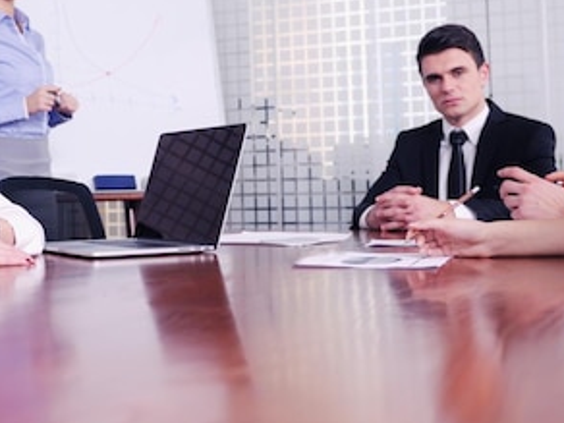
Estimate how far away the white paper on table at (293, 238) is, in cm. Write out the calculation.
Edges: (220, 237), (345, 240)
Real span ≈ 28.8 cm
Span in pixels = √((345 - 220)² + (240 - 237)²) = 125 px
Focal length ≈ 810 px
Depth = focal length × real span / span in pixels = 810 × 28.8 / 125 = 186.6 cm
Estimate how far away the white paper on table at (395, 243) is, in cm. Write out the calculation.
Edges: (366, 243), (417, 243)
Real span ≈ 10.8 cm
Span in pixels = 417 - 366 = 51 px
Depth = focal length × real span / span in pixels = 810 × 10.8 / 51 = 171.5 cm
